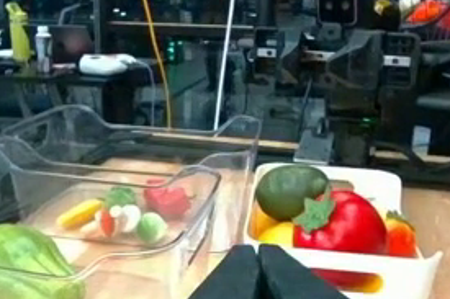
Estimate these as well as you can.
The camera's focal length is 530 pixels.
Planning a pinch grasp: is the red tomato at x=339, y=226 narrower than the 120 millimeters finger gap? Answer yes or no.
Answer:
Yes
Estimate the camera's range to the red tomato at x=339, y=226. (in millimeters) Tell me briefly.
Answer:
The distance between the lens and the red tomato at x=339, y=226 is 364 millimeters.
